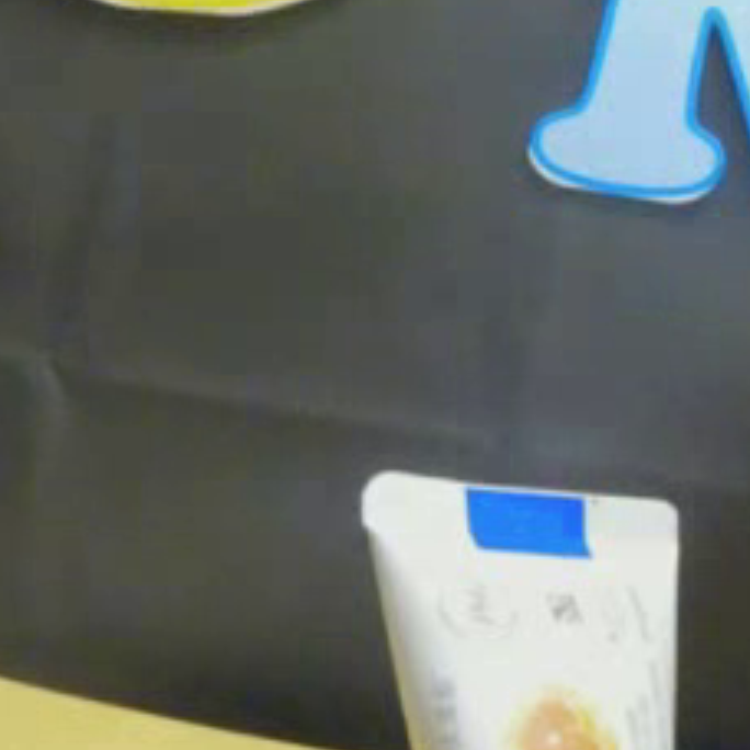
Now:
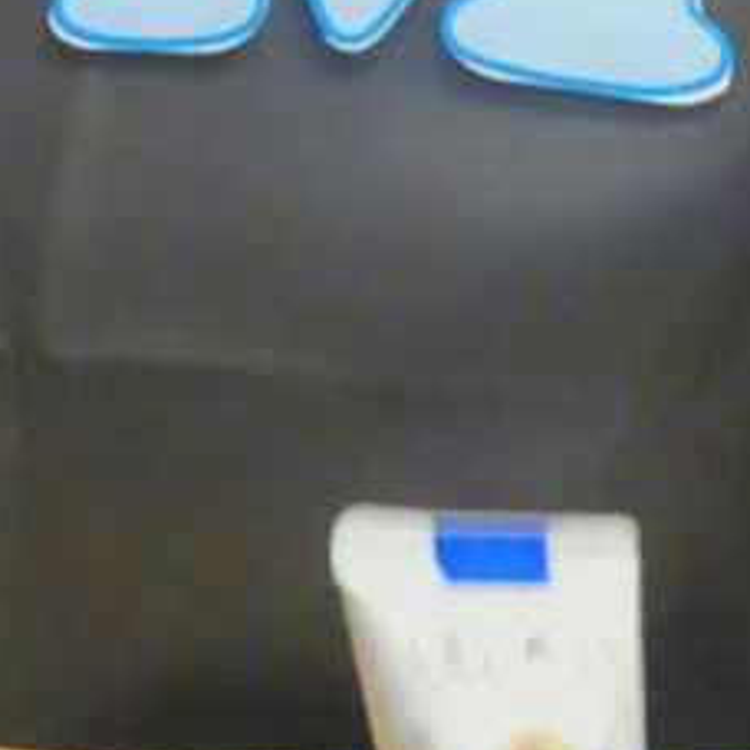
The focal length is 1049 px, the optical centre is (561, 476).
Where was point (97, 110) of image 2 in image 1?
[570, 242]
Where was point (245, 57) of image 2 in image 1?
[703, 209]
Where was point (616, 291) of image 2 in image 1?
out of view
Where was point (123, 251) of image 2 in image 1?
[593, 370]
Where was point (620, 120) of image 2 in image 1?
out of view
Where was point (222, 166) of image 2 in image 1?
[682, 303]
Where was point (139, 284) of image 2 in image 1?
[606, 399]
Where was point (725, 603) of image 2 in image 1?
out of view
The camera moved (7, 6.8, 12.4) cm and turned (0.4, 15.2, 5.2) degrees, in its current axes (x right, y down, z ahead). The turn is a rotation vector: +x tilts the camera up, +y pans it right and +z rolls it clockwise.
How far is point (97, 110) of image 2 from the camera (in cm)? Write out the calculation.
In image 1: (570, 242)
Lens distortion: too large to triangulate
Depth by eye ~ 47.8 cm
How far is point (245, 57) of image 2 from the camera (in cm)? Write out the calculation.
In image 1: (703, 209)
Lens distortion: too large to triangulate
Depth by eye ~ 49.2 cm
